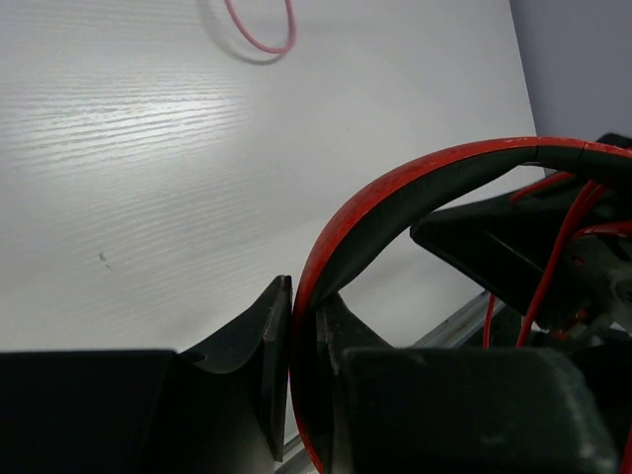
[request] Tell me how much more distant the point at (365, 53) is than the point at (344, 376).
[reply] ~14.6 inches
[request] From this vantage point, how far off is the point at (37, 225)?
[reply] ~8.9 inches
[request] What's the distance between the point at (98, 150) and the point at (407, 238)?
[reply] ~12.0 inches
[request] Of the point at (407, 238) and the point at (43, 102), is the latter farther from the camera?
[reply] No
